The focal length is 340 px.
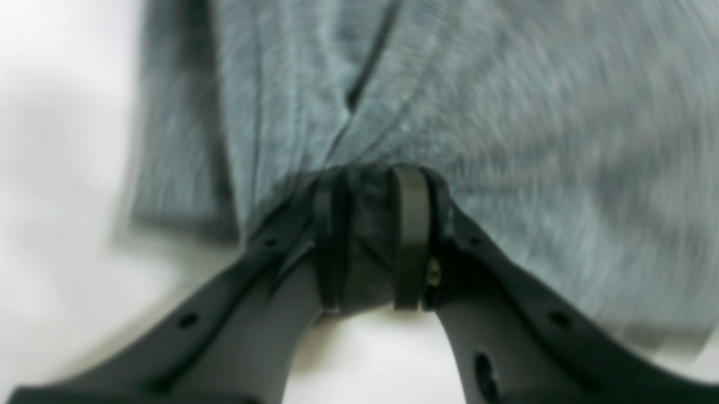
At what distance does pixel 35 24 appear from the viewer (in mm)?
113

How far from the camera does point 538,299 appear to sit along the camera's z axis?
2.48 inches

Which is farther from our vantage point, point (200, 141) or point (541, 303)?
point (200, 141)

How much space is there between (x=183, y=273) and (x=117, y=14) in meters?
0.09

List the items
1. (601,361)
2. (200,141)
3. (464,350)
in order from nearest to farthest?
(601,361)
(464,350)
(200,141)

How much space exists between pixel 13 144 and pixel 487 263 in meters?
0.15

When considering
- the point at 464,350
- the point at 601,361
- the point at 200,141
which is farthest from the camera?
the point at 200,141

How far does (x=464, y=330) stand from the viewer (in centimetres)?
8.1

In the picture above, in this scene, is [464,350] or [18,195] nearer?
[464,350]

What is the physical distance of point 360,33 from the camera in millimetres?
110

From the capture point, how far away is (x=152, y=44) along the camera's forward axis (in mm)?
112

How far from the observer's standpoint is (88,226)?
0.12 metres

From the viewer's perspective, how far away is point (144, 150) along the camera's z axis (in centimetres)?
11.2

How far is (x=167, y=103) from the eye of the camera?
109 millimetres

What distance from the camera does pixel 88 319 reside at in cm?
11.9

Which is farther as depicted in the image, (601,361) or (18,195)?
(18,195)

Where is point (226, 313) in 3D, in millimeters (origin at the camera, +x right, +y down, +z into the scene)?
(-24, 20, 62)

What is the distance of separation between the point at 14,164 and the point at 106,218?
34 mm

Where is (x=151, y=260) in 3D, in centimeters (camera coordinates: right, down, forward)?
(-6.9, 2.0, 11.5)

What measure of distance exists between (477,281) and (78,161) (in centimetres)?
13.0

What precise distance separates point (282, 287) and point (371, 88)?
0.234 feet

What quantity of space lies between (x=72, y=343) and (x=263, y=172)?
0.295 ft

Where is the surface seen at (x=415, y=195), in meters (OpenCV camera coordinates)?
(0.015, -0.002, 0.089)
